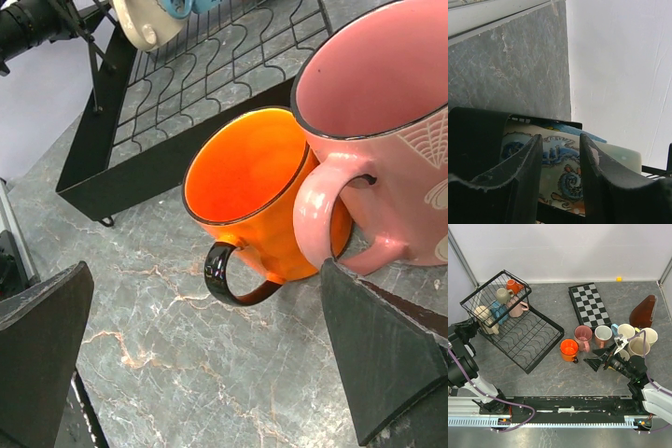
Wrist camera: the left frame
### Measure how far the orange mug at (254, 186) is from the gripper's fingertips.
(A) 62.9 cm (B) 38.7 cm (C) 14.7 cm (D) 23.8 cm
(C)

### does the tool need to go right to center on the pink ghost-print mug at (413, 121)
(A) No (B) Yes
(B)

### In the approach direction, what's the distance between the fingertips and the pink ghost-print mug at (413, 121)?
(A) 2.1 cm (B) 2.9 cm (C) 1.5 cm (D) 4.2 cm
(D)

